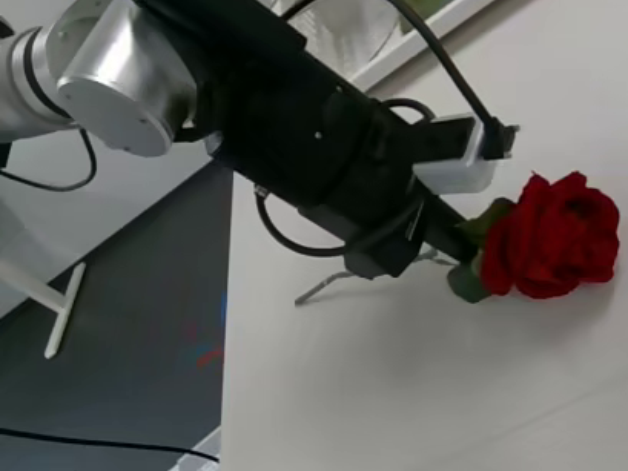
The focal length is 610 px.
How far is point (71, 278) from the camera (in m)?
3.081
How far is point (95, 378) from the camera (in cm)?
237.8
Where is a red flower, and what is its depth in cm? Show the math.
Pixel: (567, 235)
Edges: (487, 235), (616, 235)
Size in pixels = 616 - 487 = 129 px
Physical size: about 8.0 cm
Depth = focal length * physical size / size in pixels = 610 * 8.0 / 129 = 37.8 cm
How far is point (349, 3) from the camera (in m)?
0.874
